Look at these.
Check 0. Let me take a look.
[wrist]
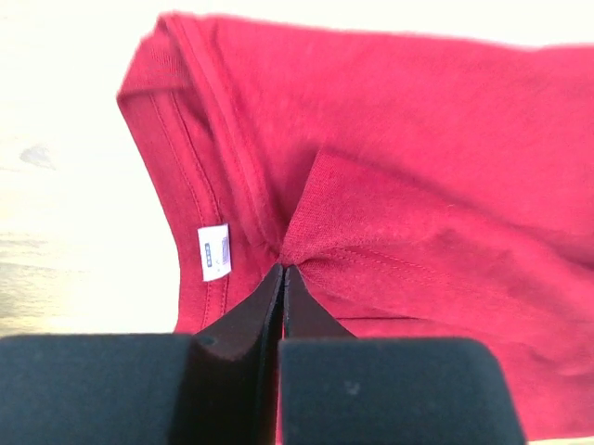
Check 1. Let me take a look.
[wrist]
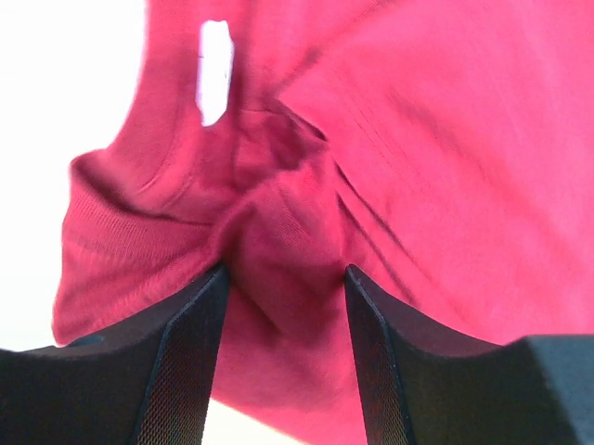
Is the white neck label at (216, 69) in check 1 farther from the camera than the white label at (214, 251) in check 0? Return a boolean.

false

